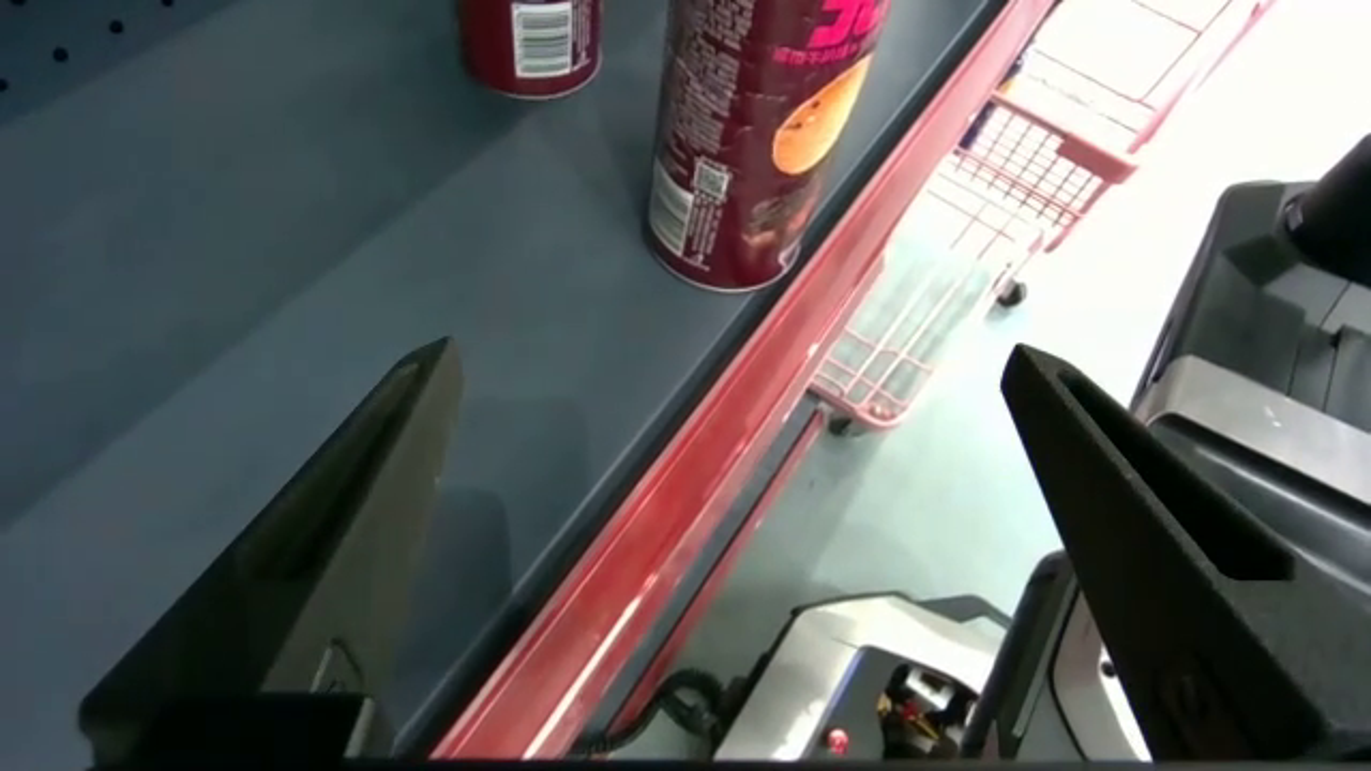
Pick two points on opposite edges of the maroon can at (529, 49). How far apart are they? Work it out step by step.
Real size ≈ 5.9 cm
Endpoints: (461, 49), (598, 49)
Size in pixels = 598 - 461 = 137 px
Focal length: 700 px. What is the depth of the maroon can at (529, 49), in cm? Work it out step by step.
Distance from the camera = focal length × real size / size in pixels = 700 × 5.9 / 137 = 30.1 cm
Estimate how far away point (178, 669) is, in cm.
6.6
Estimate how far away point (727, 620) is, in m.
1.139
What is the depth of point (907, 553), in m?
1.254
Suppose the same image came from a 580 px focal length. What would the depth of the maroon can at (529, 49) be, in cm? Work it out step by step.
Distance from the camera = focal length × real size / size in pixels = 580 × 5.9 / 137 = 25.0 cm
